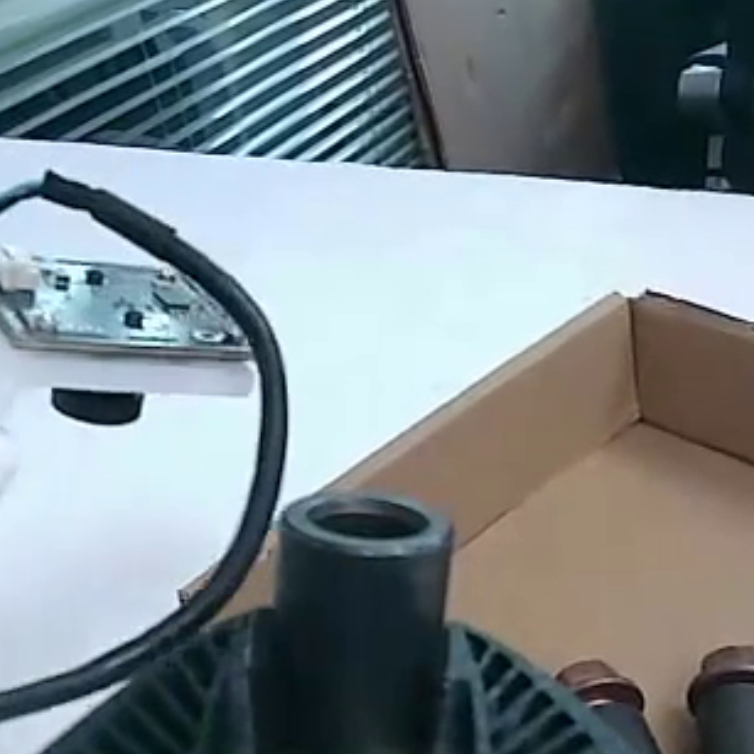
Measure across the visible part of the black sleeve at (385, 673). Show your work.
Physical size ≈ 1.8 cm
Endpoints: (282, 668), (444, 676)
Size in the image = sqrt((444 - 282)^2 + (676 - 668)^2) = 162 px
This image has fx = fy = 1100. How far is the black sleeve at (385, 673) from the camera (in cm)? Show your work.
Distance = focal length * physical size / size in the image = 1100 * 1.8 / 162 = 12.2 cm
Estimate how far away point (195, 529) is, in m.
0.355
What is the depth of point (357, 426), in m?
0.376
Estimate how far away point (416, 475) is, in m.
0.294
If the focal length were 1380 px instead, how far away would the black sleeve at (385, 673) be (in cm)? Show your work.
Distance = focal length * physical size / size in the image = 1380 * 1.8 / 162 = 15.3 cm
